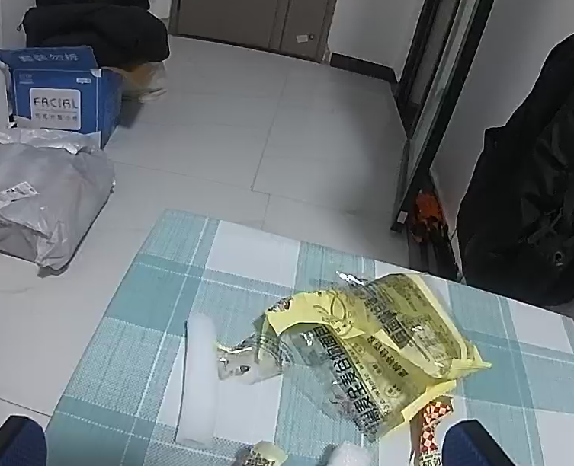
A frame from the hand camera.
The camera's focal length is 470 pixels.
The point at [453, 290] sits 43 centimeters from the camera.
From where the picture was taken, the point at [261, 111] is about 172 centimeters away.
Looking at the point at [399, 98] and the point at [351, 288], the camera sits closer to the point at [351, 288].
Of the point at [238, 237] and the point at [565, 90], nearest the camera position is the point at [238, 237].
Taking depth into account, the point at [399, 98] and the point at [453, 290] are 190 centimeters apart.
